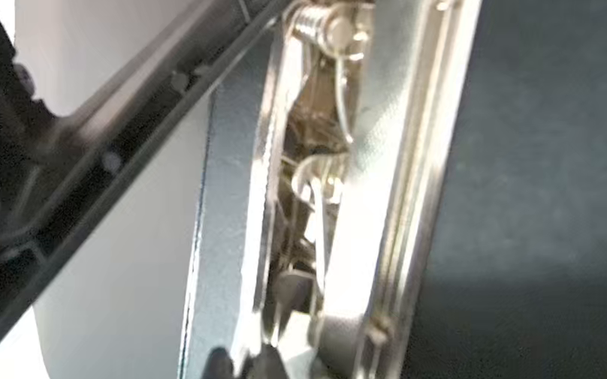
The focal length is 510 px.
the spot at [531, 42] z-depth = 6.3 centimetres
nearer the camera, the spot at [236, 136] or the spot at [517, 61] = The spot at [517, 61]
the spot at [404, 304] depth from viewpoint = 8.3 centimetres
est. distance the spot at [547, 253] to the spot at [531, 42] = 2.4 centimetres
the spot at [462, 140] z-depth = 7.1 centimetres
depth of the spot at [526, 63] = 6.3 centimetres
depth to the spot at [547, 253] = 6.7 centimetres
